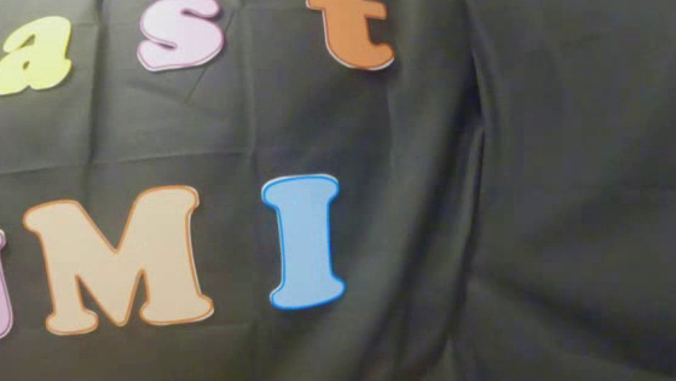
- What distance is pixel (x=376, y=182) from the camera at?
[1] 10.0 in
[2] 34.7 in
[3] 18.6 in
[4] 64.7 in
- 2
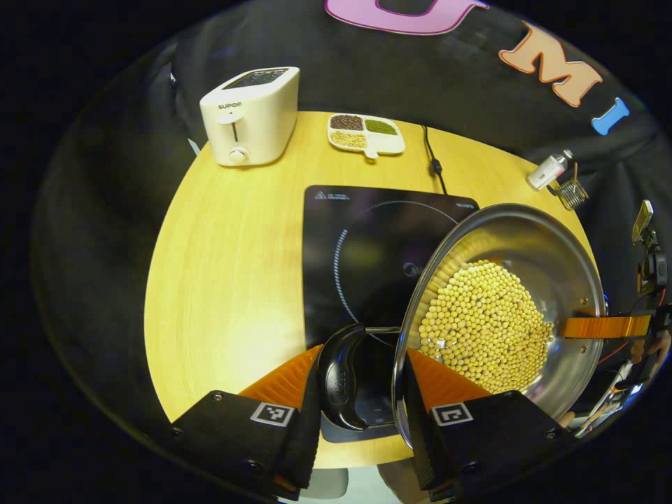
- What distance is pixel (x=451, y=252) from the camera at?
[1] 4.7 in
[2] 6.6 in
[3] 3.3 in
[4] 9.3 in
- 2
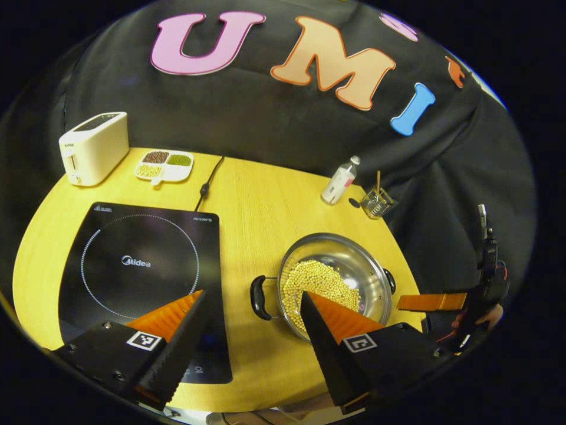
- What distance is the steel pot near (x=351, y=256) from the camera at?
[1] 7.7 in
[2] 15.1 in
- 2
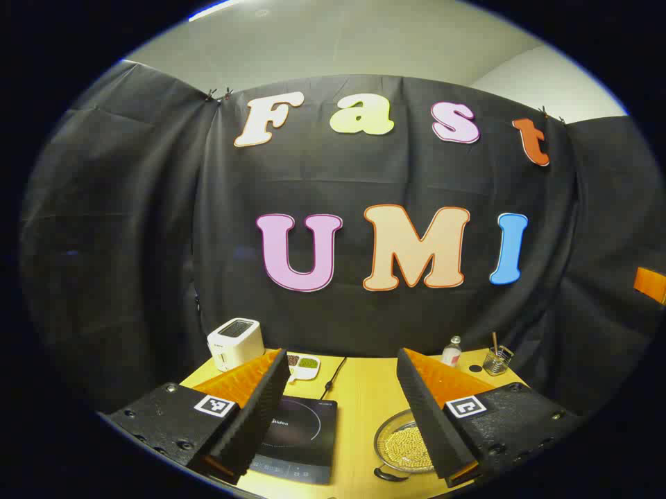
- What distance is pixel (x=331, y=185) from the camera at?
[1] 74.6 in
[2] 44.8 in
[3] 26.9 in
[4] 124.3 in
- 3
